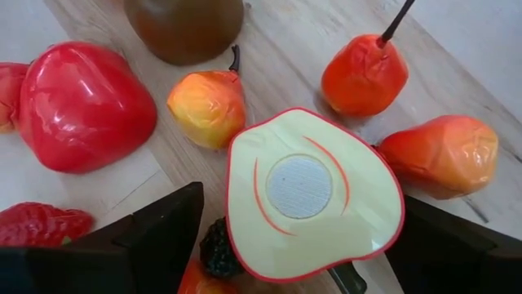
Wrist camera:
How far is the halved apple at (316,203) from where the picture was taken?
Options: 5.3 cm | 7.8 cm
7.8 cm
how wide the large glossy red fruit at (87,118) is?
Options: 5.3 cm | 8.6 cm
5.3 cm
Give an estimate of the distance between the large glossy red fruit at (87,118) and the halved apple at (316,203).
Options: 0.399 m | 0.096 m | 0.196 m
0.096 m
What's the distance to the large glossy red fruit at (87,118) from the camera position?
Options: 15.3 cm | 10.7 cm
10.7 cm
